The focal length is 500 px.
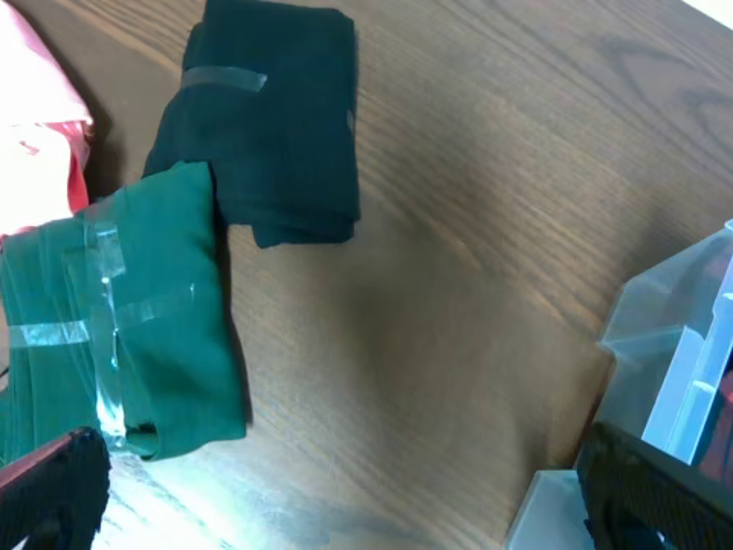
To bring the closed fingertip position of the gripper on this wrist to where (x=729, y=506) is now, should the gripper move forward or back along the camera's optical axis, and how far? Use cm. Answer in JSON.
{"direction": "back", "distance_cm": 2.9}

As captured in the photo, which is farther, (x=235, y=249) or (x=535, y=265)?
(x=535, y=265)

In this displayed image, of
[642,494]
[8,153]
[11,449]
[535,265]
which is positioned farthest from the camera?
[535,265]

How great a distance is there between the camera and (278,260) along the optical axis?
0.351 meters

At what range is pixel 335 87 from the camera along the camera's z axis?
0.353 metres

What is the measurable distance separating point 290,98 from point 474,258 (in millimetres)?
177

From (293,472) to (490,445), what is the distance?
135 millimetres

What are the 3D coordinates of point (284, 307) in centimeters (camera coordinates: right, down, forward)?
(-5.7, 2.3, 34.3)

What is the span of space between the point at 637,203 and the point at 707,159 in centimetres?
8.7

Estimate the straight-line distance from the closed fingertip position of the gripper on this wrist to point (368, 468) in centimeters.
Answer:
25.0

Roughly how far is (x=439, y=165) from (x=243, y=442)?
0.820 feet

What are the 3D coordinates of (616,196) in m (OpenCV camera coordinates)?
(0.203, -0.064, 0.418)

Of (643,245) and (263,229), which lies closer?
(263,229)

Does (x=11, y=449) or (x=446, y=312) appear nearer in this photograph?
(x=11, y=449)

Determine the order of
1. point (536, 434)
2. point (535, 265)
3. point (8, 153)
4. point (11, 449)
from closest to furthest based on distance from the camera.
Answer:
point (11, 449) < point (8, 153) < point (536, 434) < point (535, 265)

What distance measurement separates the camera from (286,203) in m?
0.323

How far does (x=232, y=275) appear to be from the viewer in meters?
0.342

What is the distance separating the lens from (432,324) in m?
0.360

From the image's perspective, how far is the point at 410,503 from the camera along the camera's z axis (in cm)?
32.6

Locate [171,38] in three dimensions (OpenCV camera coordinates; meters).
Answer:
(-0.154, -0.187, 0.381)

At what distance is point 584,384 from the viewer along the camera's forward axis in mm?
370

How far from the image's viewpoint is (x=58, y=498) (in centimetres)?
7.6

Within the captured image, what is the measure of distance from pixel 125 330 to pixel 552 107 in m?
0.375

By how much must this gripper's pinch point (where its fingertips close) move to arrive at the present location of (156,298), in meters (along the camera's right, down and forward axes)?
(-0.118, -0.020, 0.193)

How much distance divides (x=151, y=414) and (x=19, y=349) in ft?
0.275

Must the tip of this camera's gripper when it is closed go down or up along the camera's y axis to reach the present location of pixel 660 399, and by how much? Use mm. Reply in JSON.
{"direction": "down", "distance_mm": 29}

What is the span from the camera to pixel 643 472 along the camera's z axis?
0.078 meters
